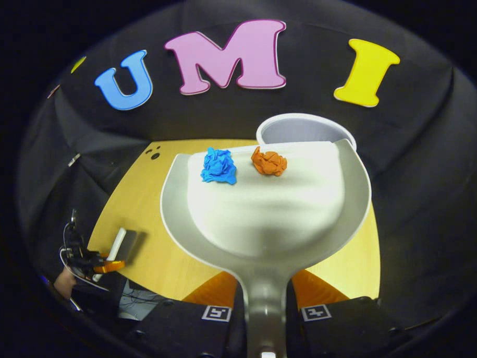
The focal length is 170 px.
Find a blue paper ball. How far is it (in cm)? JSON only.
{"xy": [218, 166], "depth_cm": 18.3}
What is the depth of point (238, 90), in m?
0.439
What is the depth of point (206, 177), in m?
0.184
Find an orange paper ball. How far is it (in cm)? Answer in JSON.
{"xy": [269, 162], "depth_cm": 17.9}
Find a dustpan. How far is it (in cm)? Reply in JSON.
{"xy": [268, 214], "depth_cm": 16.6}
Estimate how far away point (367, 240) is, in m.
0.429
